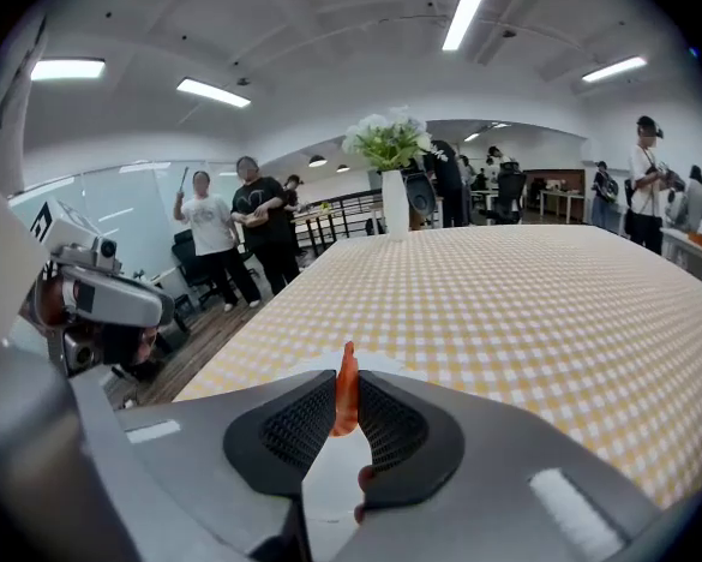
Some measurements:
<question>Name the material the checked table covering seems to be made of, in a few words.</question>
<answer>Fabric or cloth</answer>
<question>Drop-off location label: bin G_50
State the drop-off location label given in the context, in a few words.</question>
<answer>Bin G_50</answer>
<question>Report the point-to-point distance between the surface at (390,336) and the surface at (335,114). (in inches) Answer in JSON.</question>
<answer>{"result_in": 157.8}</answer>
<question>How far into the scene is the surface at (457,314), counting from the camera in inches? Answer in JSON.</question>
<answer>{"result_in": 7.9}</answer>
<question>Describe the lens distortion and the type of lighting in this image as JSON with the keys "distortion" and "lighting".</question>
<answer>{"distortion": "strong fisheye curvature", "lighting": "bright indoor ceiling lights"}</answer>
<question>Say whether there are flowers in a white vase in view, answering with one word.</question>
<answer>Yes</answer>
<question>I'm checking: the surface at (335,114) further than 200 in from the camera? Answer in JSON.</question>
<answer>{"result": false}</answer>
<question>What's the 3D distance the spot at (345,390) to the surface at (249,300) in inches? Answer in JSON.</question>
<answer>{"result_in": 87.1}</answer>
